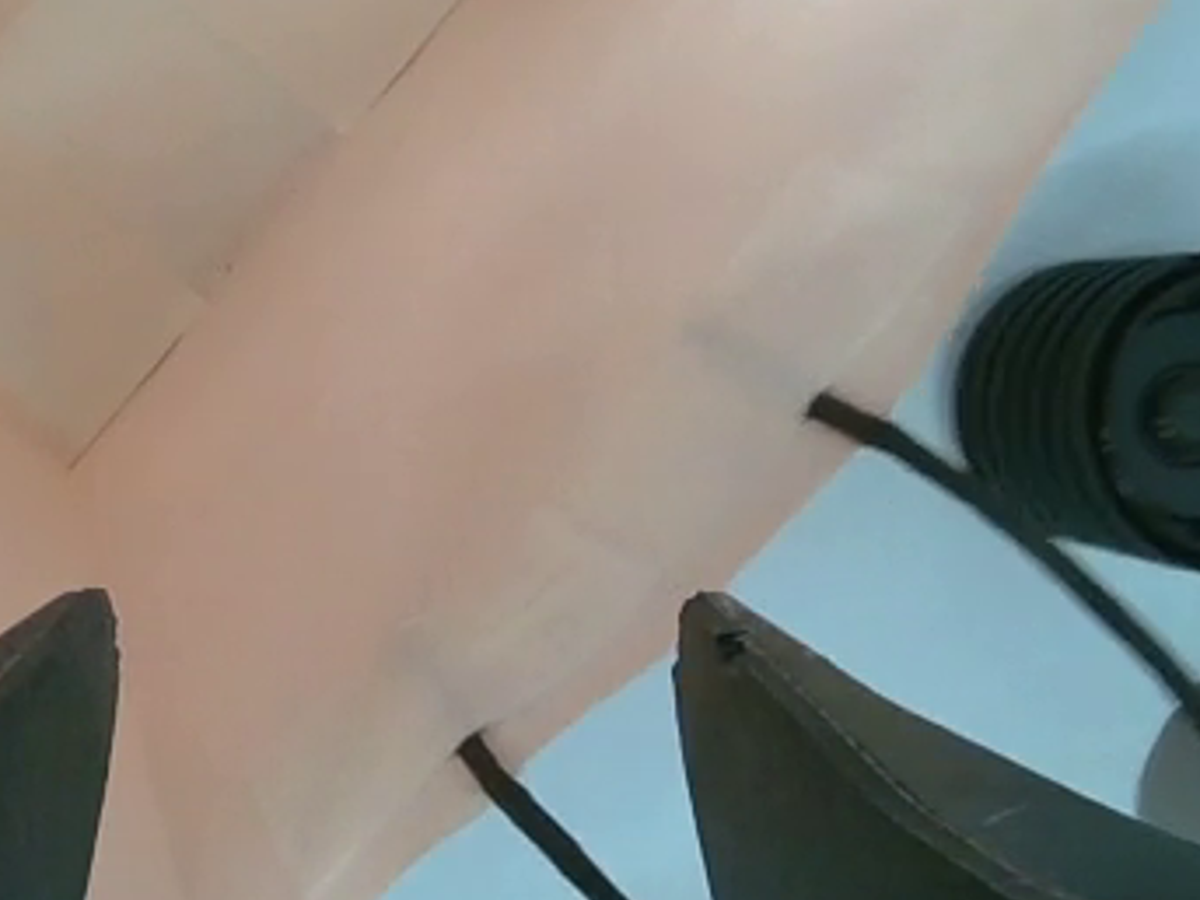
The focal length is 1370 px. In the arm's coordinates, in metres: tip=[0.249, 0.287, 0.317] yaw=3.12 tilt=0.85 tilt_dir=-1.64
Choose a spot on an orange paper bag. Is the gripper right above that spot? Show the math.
Orange paper bag: pixel (362, 218)
Spot straight below the gripper: (350, 472)
Error right in the image ≈ 0.003 m
Error up in the image ≈ 0.074 m
Image right, in the arm's axes = (cos(yaw), sin(yaw)) = (cos(3.12), sin(3.12)) = (-1.000, 0.022)
Image up, in the arm's axes = (-sin(yaw), cos(yaw)) = (-0.022, -1.000)
Move = error right × image right + error up × image up = 0.003 × (-1.000, 0.022) + 0.074 × (-0.022, -1.000) = (-0.005, -0.074) m
Goal = tip + move = (0.249, 0.287) + (-0.005, -0.074) = (0.244, 0.213) m
Length of the move = √((-0.005)² + (-0.074)²) = 0.074 m
Lined up (within 0.02 m)? 0.074 ≥ 0.02, so no
